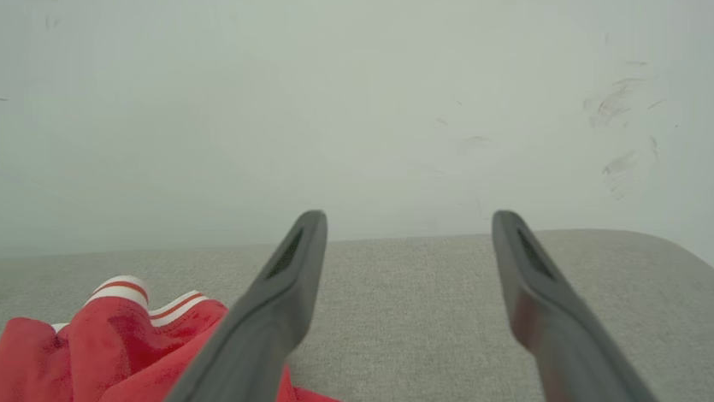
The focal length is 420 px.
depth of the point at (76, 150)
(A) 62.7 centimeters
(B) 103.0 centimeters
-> (A)
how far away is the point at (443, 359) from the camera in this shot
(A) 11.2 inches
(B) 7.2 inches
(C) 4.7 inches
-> (A)
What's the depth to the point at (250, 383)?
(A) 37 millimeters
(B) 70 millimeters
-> (B)
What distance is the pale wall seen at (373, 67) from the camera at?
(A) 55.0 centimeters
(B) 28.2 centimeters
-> (A)
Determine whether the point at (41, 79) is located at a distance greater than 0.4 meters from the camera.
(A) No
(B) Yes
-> (B)
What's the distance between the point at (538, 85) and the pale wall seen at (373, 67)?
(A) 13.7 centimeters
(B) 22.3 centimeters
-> (B)
